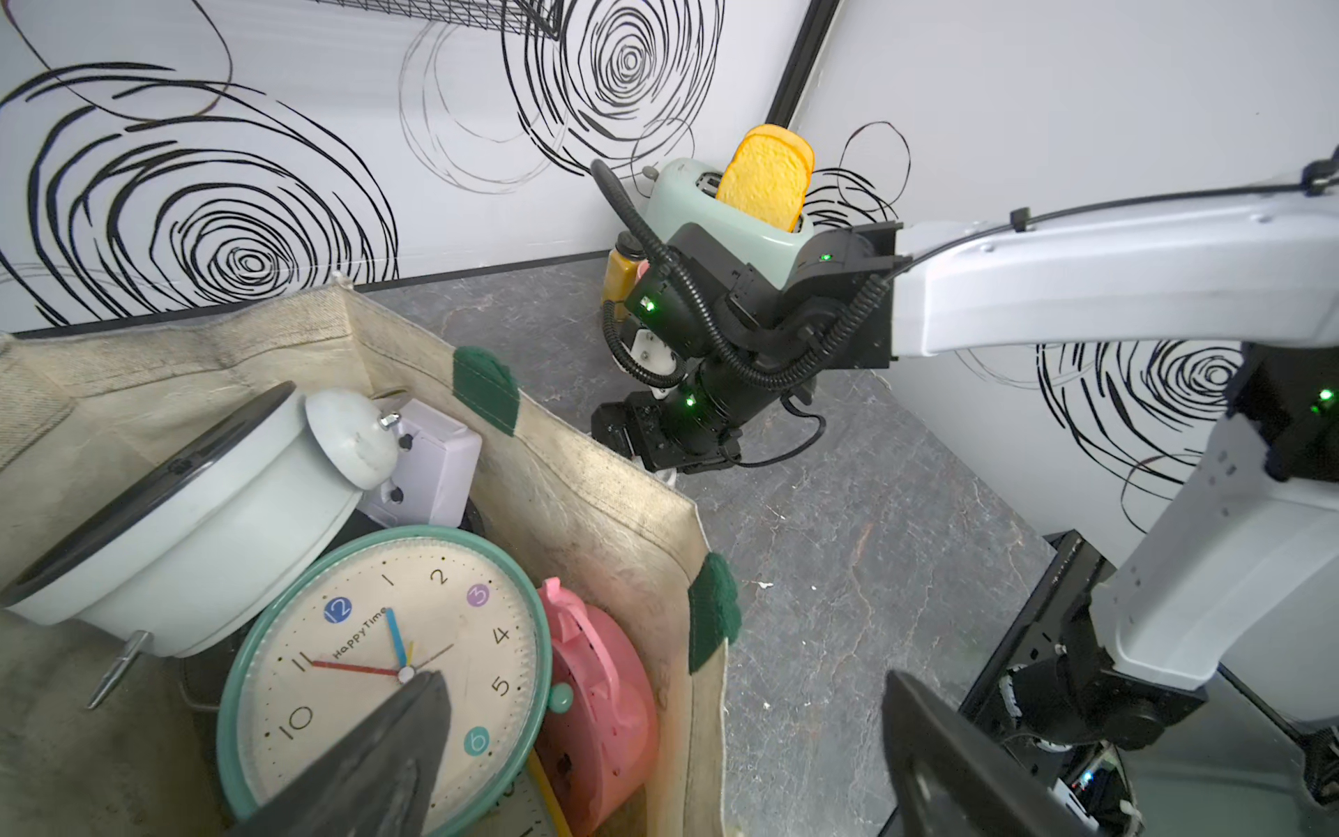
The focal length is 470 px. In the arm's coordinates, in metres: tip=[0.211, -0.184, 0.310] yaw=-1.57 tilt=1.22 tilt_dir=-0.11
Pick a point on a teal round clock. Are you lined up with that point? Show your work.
Teal round clock: pixel (415, 600)
Where the gripper would land if it went straight down: (559, 795)
Offset right in the picture ≈ -0.081 m
Offset up in the picture ≈ 0.064 m
Picture right, in the arm's axes = (cos(yaw), sin(yaw)) = (cos(-1.57), sin(-1.57)) = (0.001, -1.000)
Picture up, in the arm's axes = (-sin(yaw), cos(yaw)) = (1.000, 0.001)
Move = offset right · picture right + offset up · picture up = -0.081 · (0.001, -1.000) + 0.064 · (1.000, 0.001) = (0.064, 0.081) m
Target = tip + move = (0.211, -0.184) + (0.064, 0.081) = (0.275, -0.103) m
Distance to move = √(0.064² + 0.081²) = 0.103 m
Lined up (within 0.02 m)? 0.103 ≥ 0.02, so no
